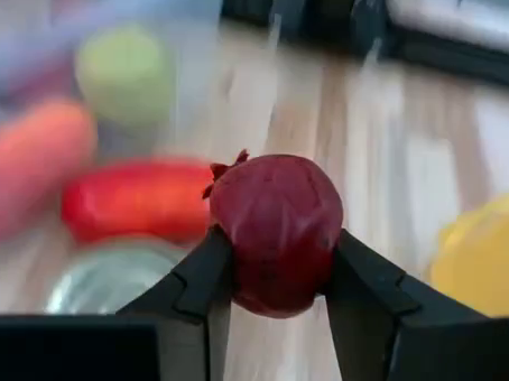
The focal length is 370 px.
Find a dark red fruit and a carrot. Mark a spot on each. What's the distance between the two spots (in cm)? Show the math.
Dark red fruit: at (275, 232), depth ≈ 9.4 cm
Carrot: at (11, 164), depth ≈ 21.9 cm
Difference in the image plane ≈ 14.9 cm
Depth difference = 21.9 − 9.4 = 12.5 cm
Straight-line distance = √(difference in the image plane² + depth difference²) = √(14.9² + 12.5²) = 19.4 cm
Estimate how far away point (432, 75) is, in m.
0.412
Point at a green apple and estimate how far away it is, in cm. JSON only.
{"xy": [126, 72], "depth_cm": 28.1}
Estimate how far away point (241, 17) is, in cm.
40.0
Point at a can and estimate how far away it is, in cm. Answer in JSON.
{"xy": [112, 280], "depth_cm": 20.1}
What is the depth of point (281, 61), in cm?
38.9
